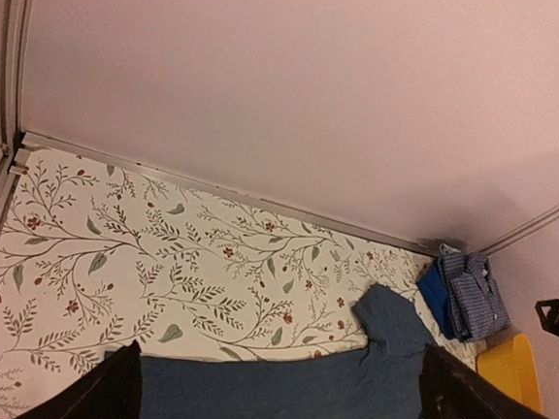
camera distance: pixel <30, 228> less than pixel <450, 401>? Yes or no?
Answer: no
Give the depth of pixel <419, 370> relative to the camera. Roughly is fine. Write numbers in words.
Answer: fifty-six centimetres
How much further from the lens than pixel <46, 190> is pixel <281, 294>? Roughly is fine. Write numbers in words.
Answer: fourteen centimetres
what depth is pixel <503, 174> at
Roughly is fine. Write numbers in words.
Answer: fifty-seven centimetres
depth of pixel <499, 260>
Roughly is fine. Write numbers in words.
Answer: eighty-nine centimetres
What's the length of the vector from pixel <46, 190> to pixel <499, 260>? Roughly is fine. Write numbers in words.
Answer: one hundred fifteen centimetres
